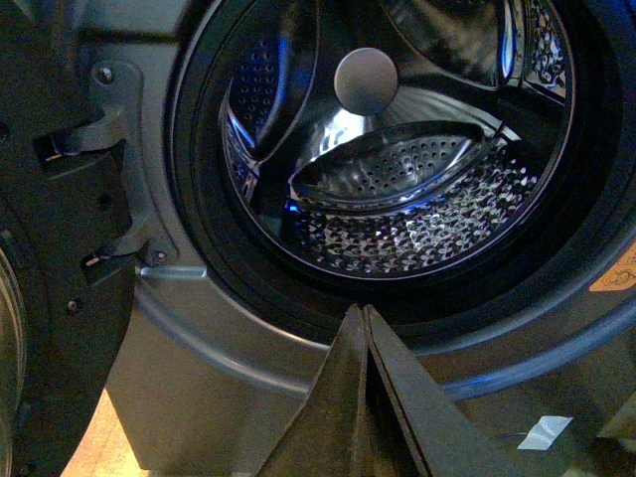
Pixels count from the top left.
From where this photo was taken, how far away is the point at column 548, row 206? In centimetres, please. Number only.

37.2

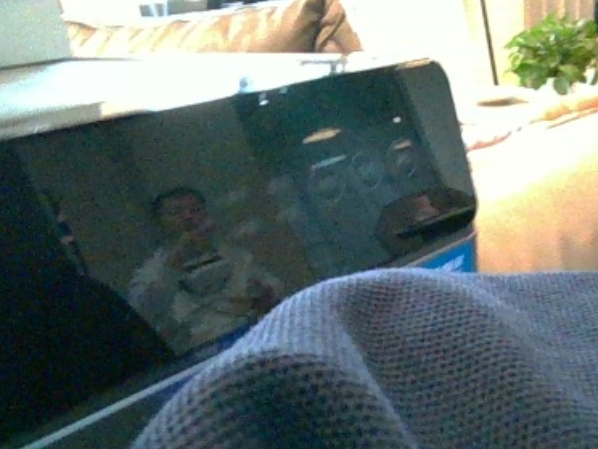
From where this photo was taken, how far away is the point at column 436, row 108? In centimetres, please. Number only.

33.1

